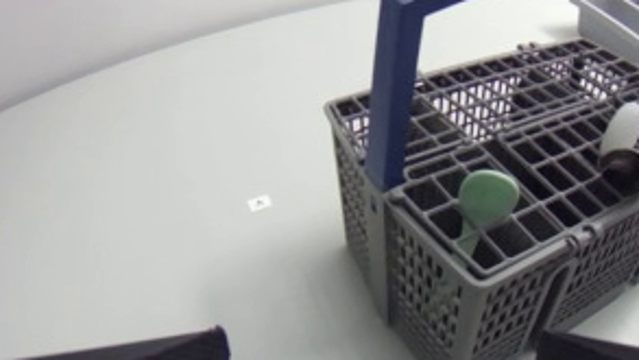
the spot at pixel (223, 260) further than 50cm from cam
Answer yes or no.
No.
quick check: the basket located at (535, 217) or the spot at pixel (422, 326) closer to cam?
The basket located at (535, 217) is the nearer one.
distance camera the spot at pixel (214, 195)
Close to 41.5cm.
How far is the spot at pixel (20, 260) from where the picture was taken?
Looks like 38.4cm.
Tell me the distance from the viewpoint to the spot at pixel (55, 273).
That's 36.9cm.
